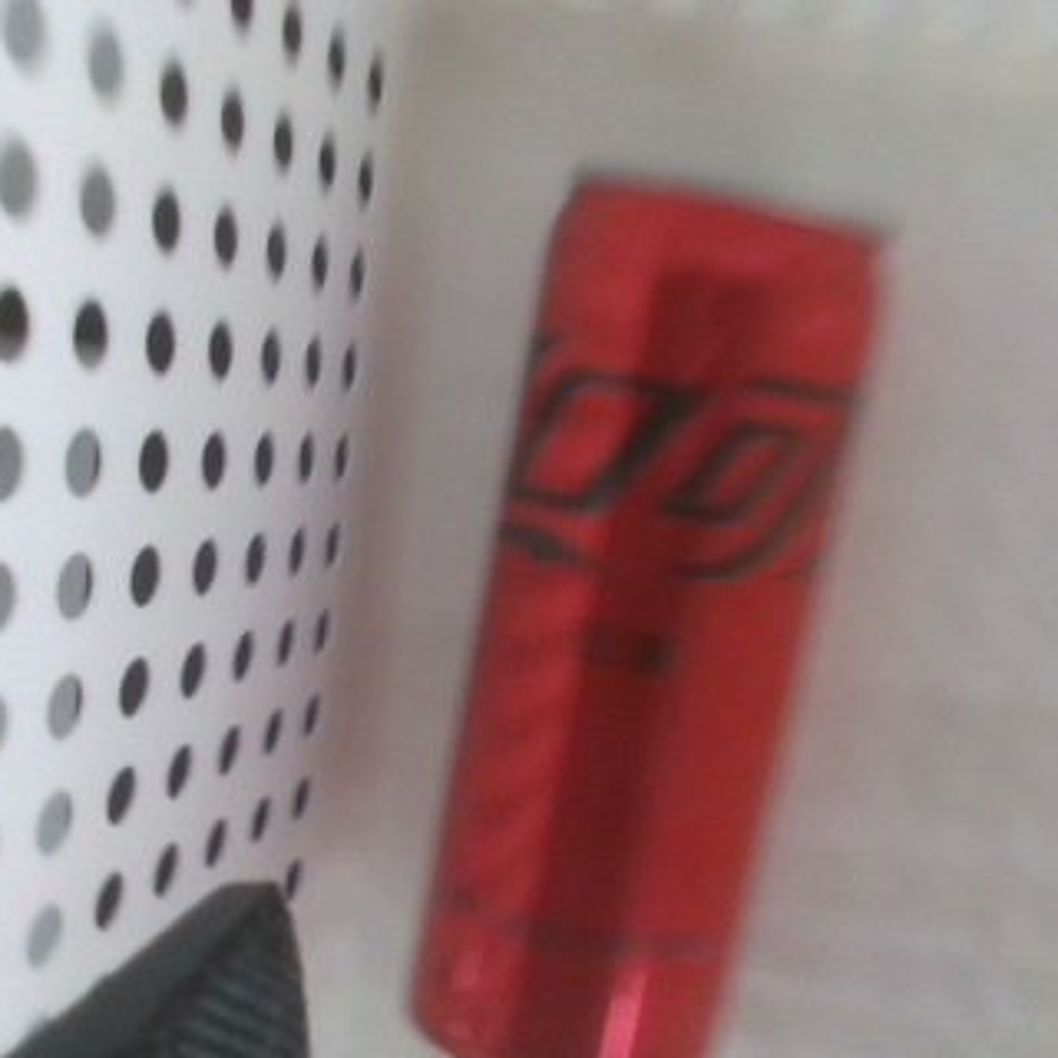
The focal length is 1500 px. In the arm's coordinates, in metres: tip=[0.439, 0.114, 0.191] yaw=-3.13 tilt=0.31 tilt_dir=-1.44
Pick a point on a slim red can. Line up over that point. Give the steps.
Slim red can: at (652, 629)
Spot straight below the gripper: (783, 718)
Offset right in the picture ≈ -0.018 m
Offset up in the picture ≈ 0.021 m
Picture right, in the arm's axes = (cos(yaw), sin(yaw)) = (cos(-3.13), sin(-3.13)) = (-1.000, -0.012)
Picture up, in the arm's axes = (-sin(yaw), cos(yaw)) = (0.012, -1.000)
Move = offset right · picture right + offset up · picture up = -0.018 · (-1.000, -0.012) + 0.021 · (0.012, -1.000) = (0.018, -0.021) m
Goal = tip + move = (0.439, 0.114) + (0.018, -0.021) = (0.457, 0.093) m
Distance to move = √(0.018² + (-0.021)²) = 0.028 m
Lined up to begin with (within 0.02 m)? 0.028 ≥ 0.02, so no
